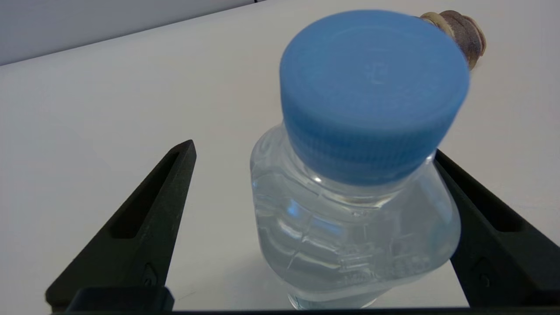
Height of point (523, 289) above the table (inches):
5
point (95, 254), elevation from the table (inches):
5
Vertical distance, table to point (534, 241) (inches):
5
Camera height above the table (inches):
8
